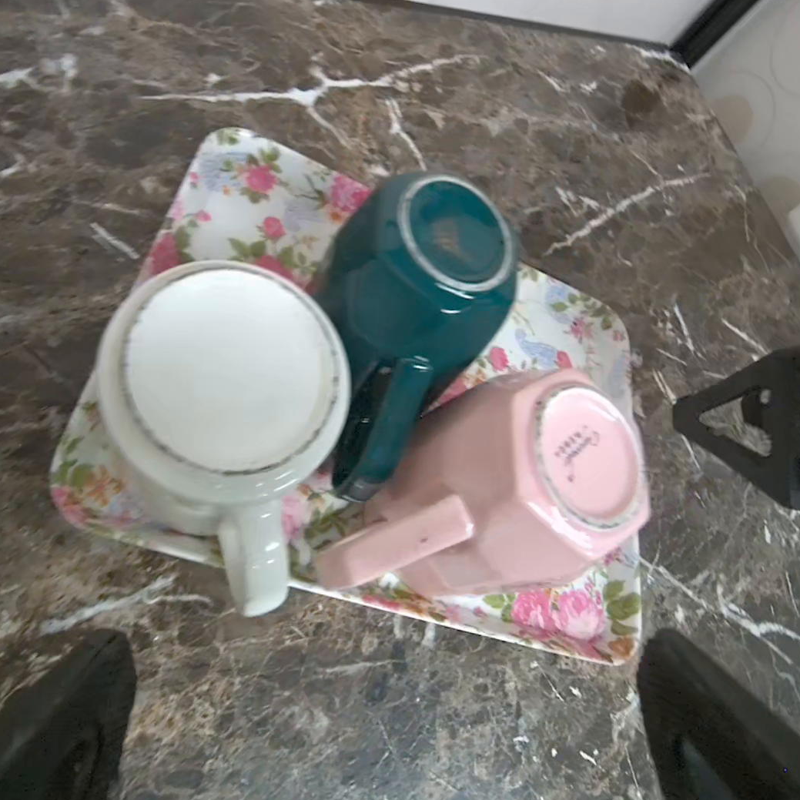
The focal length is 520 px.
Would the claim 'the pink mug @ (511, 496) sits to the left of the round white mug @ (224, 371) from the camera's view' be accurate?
No

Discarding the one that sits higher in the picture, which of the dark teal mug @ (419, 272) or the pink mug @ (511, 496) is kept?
The pink mug

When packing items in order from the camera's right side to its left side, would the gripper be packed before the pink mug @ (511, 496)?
No

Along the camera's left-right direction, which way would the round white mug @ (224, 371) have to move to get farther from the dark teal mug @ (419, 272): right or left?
Left

